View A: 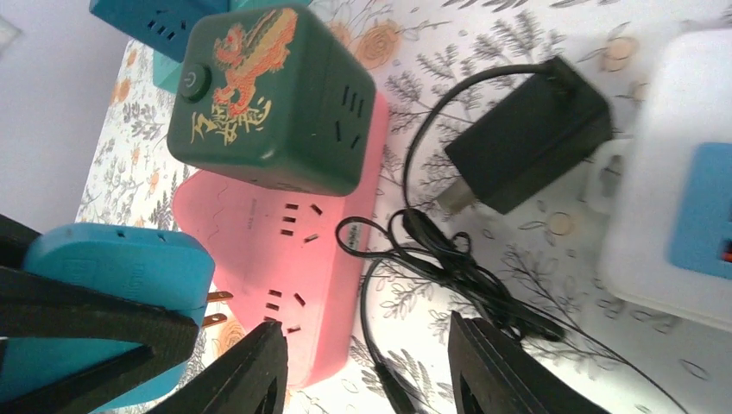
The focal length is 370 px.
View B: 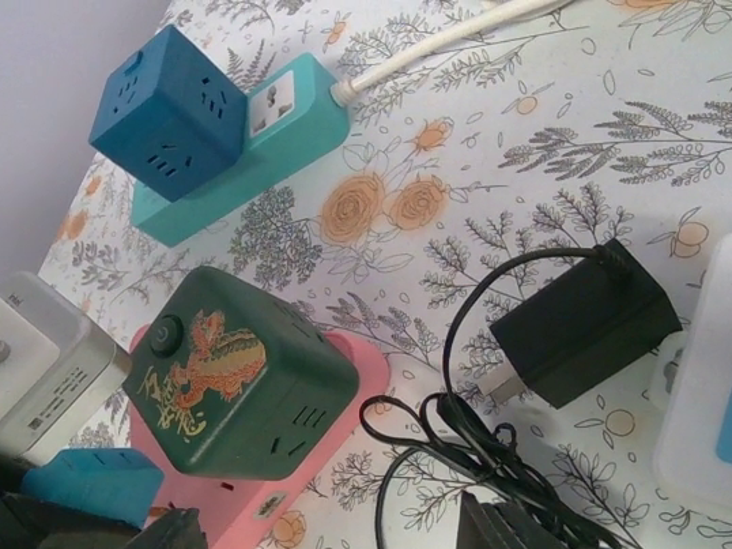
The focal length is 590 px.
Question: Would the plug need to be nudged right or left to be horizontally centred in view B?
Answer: right

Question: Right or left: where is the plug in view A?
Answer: right

